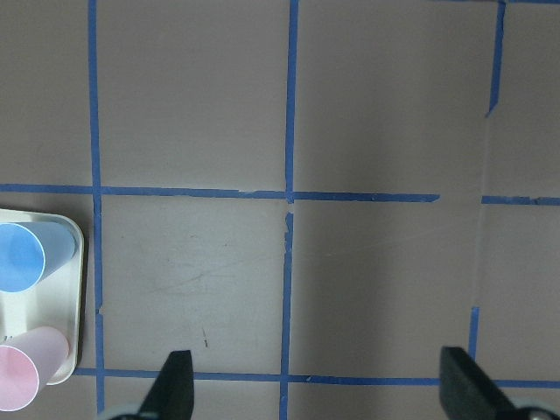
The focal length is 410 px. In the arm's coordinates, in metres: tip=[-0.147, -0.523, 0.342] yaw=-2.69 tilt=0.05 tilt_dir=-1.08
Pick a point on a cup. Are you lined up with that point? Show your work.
Cup: at (31, 356)
Going straight down, the gripper lands at: (295, 239)
Error right in the picture ≈ -0.295 m
Error up in the picture ≈ -0.116 m
Picture right, in the arm's axes = (cos(yaw), sin(yaw)) = (cos(-2.69), sin(-2.69)) = (-0.900, -0.436)
Picture up, in the arm's axes = (-sin(yaw), cos(yaw)) = (0.436, -0.900)
Move = error right × picture right + error up × picture up = -0.295 × (-0.900, -0.436) + (-0.116) × (0.436, -0.900) = (0.215, 0.233) m
Target = tip + move = (-0.147, -0.523) + (0.215, 0.233) = (0.068, -0.290) m
Length of the move = √(0.215² + 0.233²) = 0.317 m
Lined up (within 0.02 m)? 0.317 ≥ 0.02, so no
